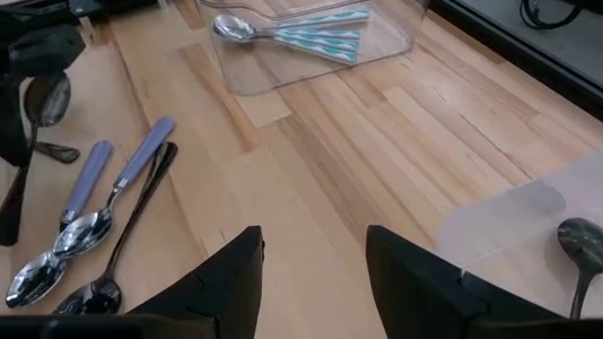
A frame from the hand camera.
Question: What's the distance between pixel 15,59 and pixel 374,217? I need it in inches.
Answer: 11.4 in

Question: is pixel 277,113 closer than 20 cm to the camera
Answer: no

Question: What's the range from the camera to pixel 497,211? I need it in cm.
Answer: 30.6 cm

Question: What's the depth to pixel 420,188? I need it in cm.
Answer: 32.2 cm

